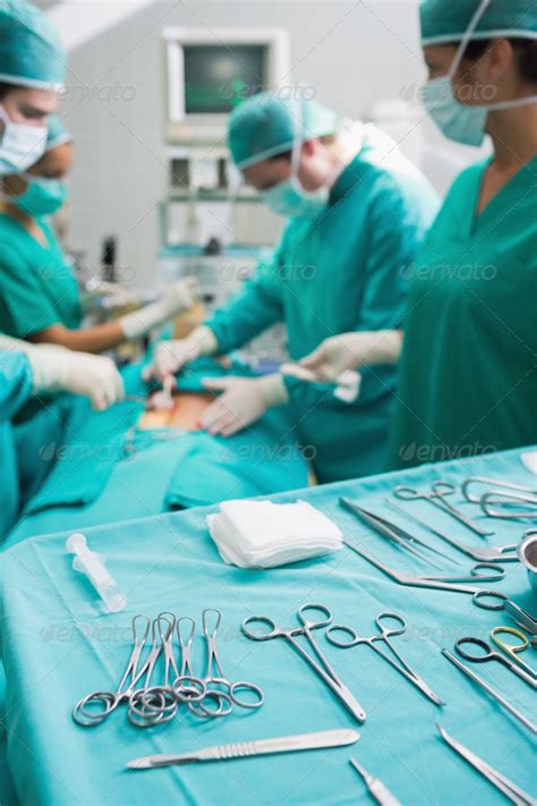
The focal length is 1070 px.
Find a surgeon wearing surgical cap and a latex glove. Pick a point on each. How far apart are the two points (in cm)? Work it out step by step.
Surgeon wearing surgical cap: at (316, 274), depth ≈ 266.0 cm
Latex glove: at (352, 353), depth ≈ 252.5 cm
Offset in the image plane ≈ 21.6 cm
Depth offset = 266.0 - 252.5 = 13.5 cm
Total distance = √(offset in the image plane² + depth offset²) = √(21.6² + 13.5²) = 25.5 cm
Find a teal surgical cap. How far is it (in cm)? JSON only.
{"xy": [275, 126], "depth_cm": 254.3}
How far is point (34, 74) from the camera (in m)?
2.339
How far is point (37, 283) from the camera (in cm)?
260.6
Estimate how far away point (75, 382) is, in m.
2.468
